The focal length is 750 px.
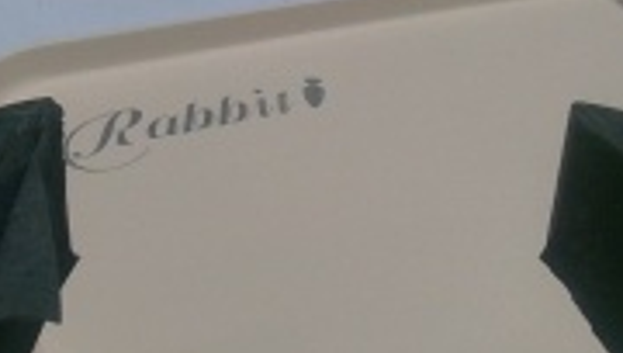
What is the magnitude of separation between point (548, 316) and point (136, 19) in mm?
219

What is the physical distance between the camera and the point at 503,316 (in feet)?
0.70

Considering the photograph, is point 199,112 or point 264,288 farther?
point 199,112

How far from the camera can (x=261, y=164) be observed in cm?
25.6

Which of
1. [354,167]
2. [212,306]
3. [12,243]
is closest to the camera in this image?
[12,243]

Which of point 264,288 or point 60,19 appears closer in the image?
point 264,288

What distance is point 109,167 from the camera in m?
0.25

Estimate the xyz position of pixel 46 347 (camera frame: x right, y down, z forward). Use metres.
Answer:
(-0.070, 0.045, 0.194)

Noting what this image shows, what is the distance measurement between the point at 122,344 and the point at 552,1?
0.874ft

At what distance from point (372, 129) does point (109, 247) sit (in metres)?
0.11

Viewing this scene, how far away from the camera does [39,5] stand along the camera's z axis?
33.9 cm

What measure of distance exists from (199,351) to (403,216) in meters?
0.08

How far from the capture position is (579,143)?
0.335 feet

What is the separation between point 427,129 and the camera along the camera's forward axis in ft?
0.92

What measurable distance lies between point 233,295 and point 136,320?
0.091ft

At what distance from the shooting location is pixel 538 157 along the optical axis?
271mm

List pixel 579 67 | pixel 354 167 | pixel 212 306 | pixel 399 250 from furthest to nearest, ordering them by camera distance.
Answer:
pixel 579 67
pixel 354 167
pixel 399 250
pixel 212 306

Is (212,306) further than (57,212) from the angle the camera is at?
Yes

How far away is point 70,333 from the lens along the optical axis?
197mm

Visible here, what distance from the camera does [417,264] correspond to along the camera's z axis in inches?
8.91

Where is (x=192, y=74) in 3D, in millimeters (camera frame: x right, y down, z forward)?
(-47, -40, 295)

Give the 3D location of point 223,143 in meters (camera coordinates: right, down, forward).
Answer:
(-0.031, -0.012, 0.263)

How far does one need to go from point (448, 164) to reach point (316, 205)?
0.170 ft
